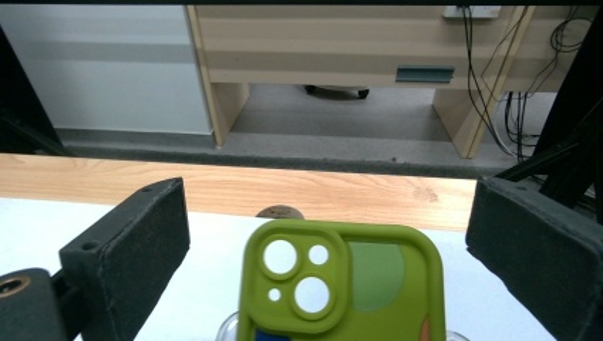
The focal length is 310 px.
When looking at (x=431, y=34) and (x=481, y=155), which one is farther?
(x=481, y=155)

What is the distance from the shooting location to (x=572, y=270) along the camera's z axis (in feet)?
0.198

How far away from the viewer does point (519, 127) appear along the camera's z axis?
1.329 meters

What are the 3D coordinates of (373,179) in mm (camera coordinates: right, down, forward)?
(79, 11, 334)

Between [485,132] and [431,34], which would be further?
[485,132]

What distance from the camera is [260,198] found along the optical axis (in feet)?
1.022

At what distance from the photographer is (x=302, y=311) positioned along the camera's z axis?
0.114 metres

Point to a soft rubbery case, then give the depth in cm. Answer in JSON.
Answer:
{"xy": [342, 284], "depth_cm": 11.6}

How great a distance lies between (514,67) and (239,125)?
1257 mm

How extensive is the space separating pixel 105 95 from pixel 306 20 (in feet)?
3.193

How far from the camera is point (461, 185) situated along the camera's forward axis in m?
0.324

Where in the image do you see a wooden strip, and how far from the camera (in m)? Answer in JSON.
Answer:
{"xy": [215, 189], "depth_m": 0.326}

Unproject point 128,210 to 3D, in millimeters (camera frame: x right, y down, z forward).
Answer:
(-38, 9, 69)

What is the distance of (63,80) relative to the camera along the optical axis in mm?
1374

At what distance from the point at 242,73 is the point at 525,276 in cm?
134.0

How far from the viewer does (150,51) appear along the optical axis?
4.119 ft

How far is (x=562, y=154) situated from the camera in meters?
0.958

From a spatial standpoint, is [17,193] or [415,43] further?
[415,43]
